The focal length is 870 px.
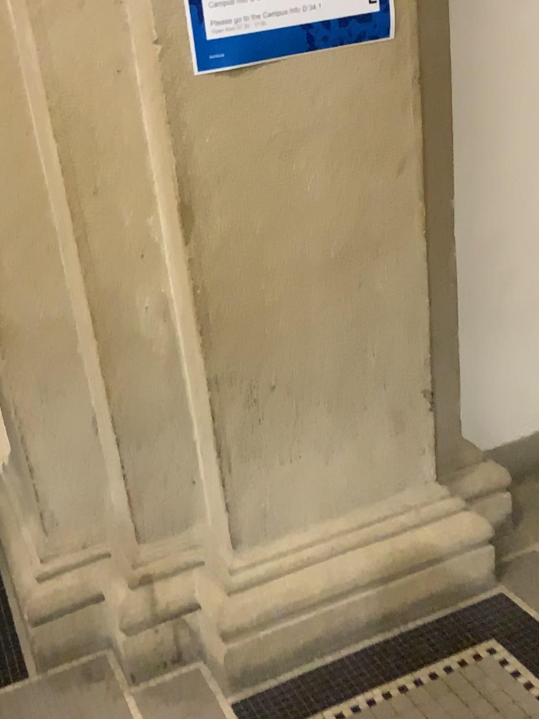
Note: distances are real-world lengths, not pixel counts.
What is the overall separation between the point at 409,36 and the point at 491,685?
1.36 meters

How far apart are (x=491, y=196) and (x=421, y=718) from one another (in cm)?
128

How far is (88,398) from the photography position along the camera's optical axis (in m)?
1.96

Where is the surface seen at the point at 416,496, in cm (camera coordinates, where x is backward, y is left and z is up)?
(-212, -35, -33)

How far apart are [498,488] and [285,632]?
75 centimetres

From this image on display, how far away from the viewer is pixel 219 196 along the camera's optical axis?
1.67 m

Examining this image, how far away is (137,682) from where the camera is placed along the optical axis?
199 cm

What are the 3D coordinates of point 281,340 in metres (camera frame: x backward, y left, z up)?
(-1.83, -0.02, 0.04)

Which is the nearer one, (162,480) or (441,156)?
(162,480)

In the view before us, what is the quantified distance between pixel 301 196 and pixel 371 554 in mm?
838

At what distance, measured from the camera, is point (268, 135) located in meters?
1.67

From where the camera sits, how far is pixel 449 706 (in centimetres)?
186

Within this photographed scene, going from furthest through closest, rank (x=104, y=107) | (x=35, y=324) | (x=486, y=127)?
(x=486, y=127) > (x=35, y=324) > (x=104, y=107)

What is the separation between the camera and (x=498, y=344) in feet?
8.12

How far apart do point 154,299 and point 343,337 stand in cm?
41

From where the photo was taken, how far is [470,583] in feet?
7.09

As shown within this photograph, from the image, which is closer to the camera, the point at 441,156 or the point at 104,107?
the point at 104,107

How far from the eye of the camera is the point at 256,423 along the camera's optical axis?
1.87m

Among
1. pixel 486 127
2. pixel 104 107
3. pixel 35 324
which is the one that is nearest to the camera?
pixel 104 107

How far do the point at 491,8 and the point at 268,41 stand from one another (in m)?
0.80

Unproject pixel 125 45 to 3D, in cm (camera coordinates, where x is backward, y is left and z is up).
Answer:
(-162, 27, 59)

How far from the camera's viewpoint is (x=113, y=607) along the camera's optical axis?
6.56ft

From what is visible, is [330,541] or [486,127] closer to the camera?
[330,541]
